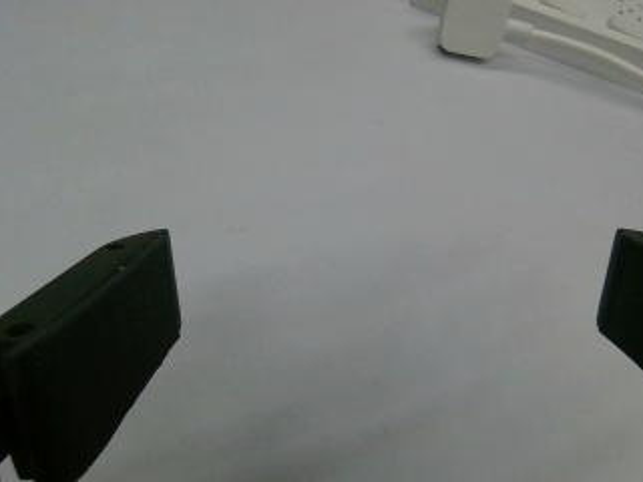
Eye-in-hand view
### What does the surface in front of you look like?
It is a plain, smooth, pale grey or white surface.

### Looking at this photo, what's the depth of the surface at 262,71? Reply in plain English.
The estimated depth of the surface at 262,71 from the camera is 22.3 cm.

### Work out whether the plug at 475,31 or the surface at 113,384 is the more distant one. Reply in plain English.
Out of the plug at 475,31 and the surface at 113,384, the one further from the camera is the plug at 475,31.

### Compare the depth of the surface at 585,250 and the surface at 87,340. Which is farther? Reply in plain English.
Out of the surface at 585,250 and the surface at 87,340, the one further from the camera is the surface at 585,250.

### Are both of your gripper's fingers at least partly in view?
Yes, one is visible on the left and part of the other is on the right.

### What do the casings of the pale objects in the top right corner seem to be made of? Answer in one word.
Plastic

